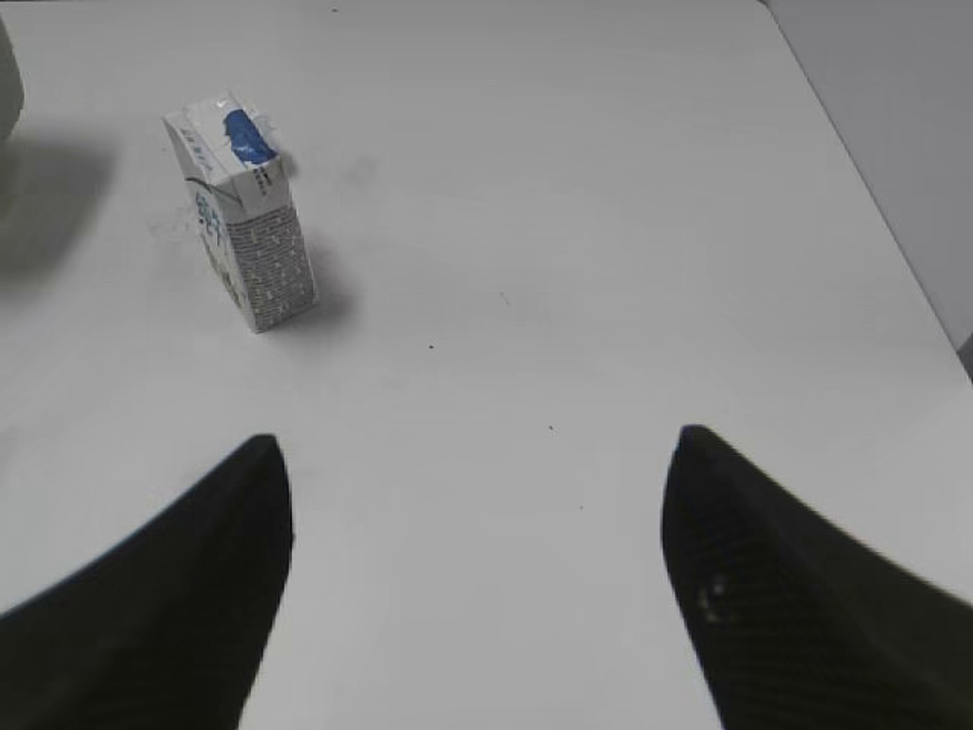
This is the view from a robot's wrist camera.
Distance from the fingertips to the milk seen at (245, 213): 10.2 inches.
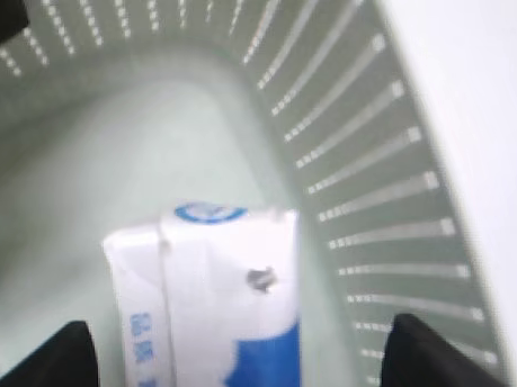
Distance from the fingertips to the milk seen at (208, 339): 0.5 inches.
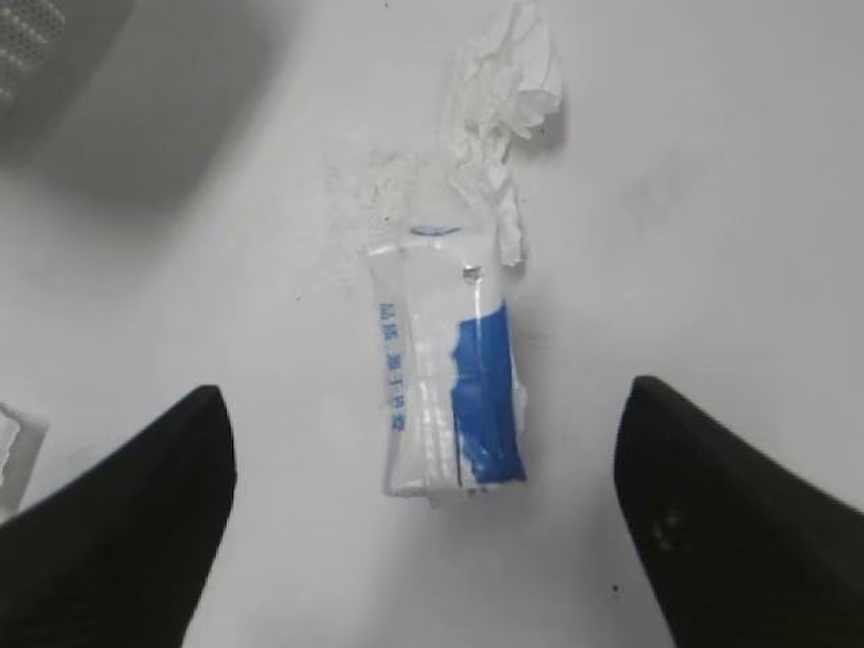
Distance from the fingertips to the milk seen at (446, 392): 1.5 inches.
